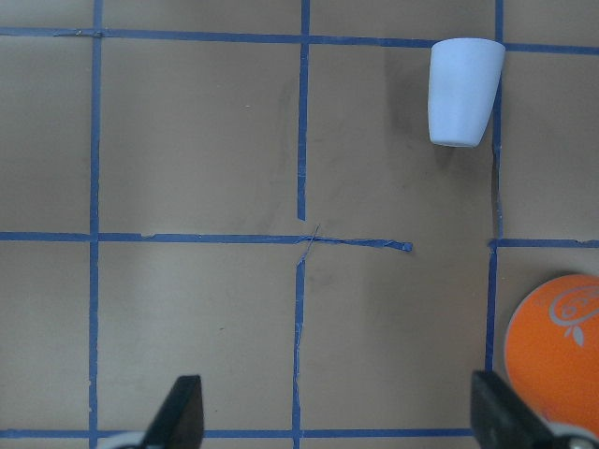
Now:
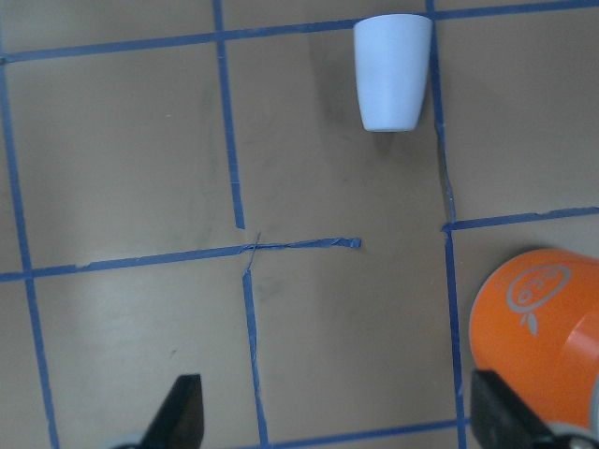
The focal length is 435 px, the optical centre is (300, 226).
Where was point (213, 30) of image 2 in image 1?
[300, 33]
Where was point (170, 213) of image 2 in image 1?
[237, 197]
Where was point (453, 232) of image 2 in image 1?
[498, 248]
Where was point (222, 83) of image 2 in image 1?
[302, 83]
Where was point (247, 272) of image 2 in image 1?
[302, 262]
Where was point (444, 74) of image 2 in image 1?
[506, 100]
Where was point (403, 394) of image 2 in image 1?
[434, 397]
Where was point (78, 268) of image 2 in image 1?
[142, 238]
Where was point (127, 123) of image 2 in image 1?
[209, 107]
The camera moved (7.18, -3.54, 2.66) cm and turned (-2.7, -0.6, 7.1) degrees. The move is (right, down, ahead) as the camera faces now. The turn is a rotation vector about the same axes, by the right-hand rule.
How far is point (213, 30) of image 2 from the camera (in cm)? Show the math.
Match in image 1: (300, 33)
Lens distortion: small
With the camera's turn undone = (300, 33) rotated by (2.7, 0.6, -7.1) degrees = (279, 9)
Disparity in x = 279 - 213 = 66 px
Pixels from centre = 279 - 300 = -21 px
Depth = (focal length * move right - pixels from centre * move ahead) / disparity = (435 * 7.18 - (-21) * 2.66) / 66 = (3123.3 - (-55.86)) / 66 = 3179.16 / 66 = 48.2 cm
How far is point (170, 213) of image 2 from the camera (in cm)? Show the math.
Match in image 1: (237, 197)
Lens distortion: small
With the camera's turn undone = (237, 197) rotated by (2.7, 0.6, -7.1) degrees = (237, 184)
Disparity in x = 237 - 170 = 67 px
Pixels from centre = 237 - 300 = -63 px
Depth = (focal length * move right - pixels from centre * move ahead) / disparity = (435 * 7.18 - (-63) * 2.66) / 67 = (3123.3 - (-167.58)) / 67 = 3290.88 / 67 = 49.1 cm
